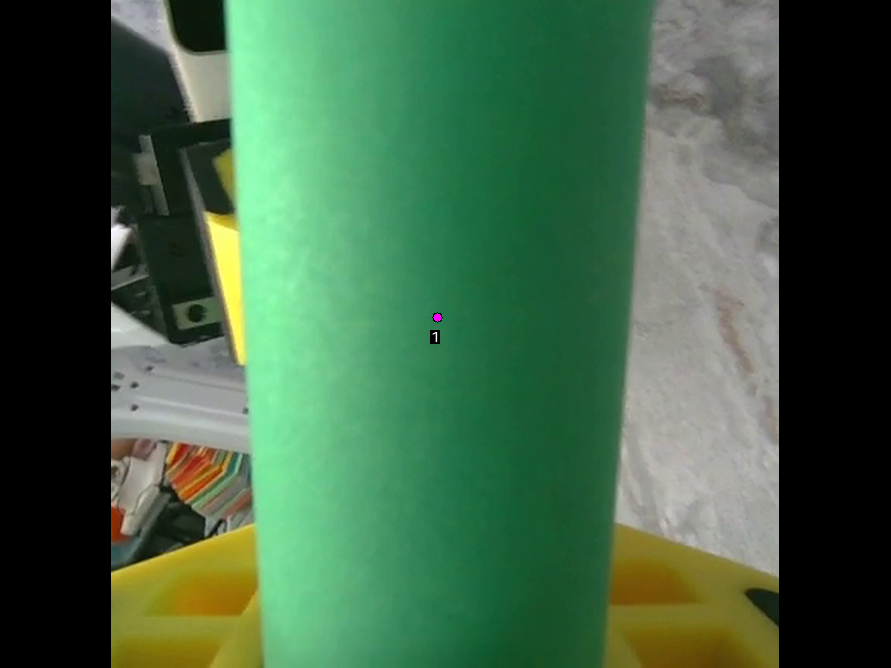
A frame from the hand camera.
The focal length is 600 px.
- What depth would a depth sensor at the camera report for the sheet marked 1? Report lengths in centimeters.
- The sheet marked 1 sits about 4.8 cm away.
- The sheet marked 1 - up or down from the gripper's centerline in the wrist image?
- Needs to go up.
